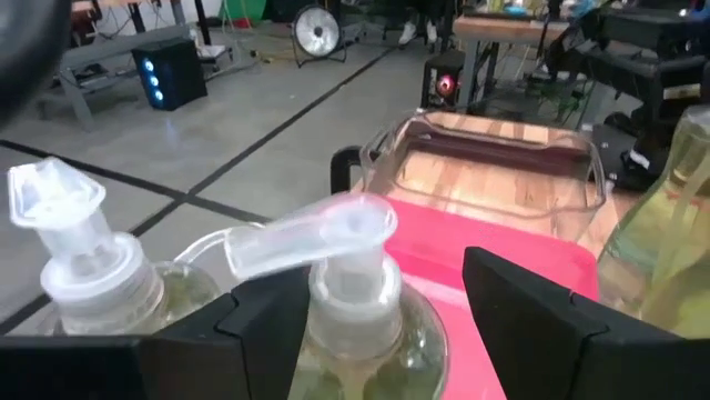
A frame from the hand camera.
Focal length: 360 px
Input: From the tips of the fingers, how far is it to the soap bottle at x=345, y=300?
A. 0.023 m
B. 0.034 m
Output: A. 0.023 m
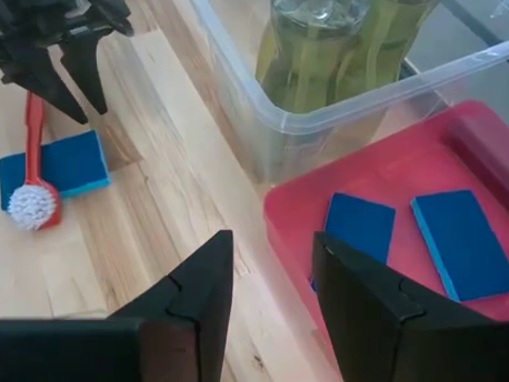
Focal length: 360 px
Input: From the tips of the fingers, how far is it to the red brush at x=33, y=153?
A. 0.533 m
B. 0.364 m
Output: B. 0.364 m
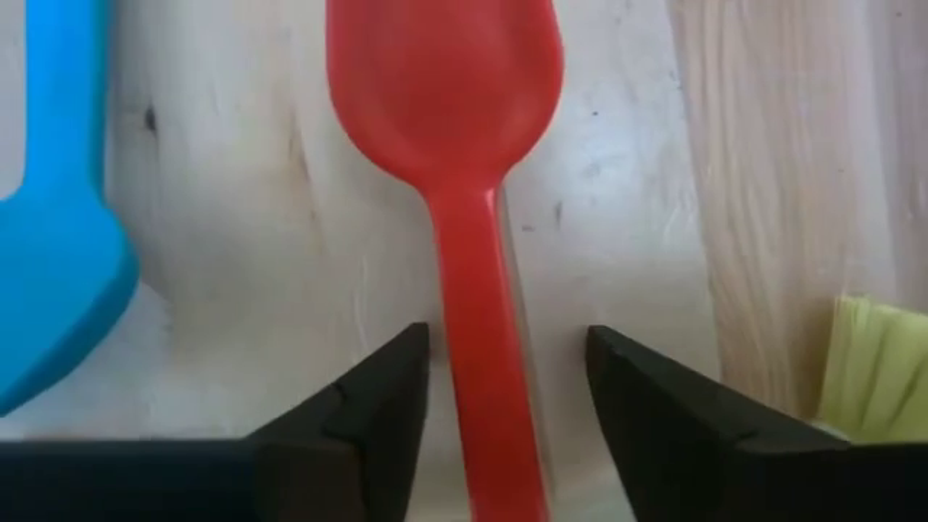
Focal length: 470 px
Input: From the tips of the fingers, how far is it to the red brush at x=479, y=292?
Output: 0.018 m
